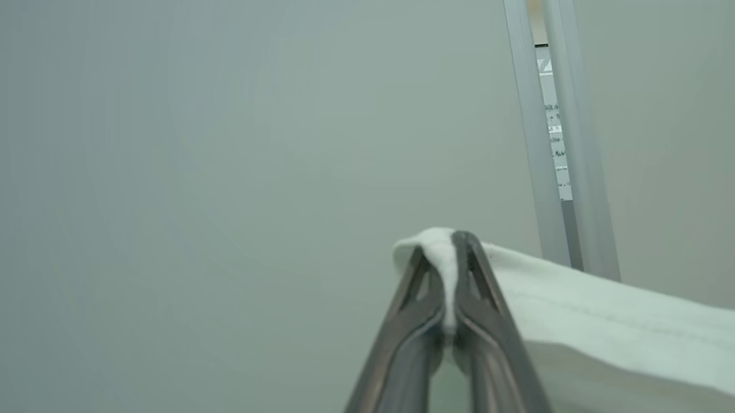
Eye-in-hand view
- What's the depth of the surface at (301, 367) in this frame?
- 45.8 centimetres
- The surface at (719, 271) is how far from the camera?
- 42.8 centimetres
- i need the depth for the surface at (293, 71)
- 49.9 centimetres
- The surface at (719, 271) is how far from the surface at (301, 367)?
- 48.2 centimetres
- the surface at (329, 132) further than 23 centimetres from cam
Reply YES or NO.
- YES
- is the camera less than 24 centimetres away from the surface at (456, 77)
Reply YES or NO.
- NO
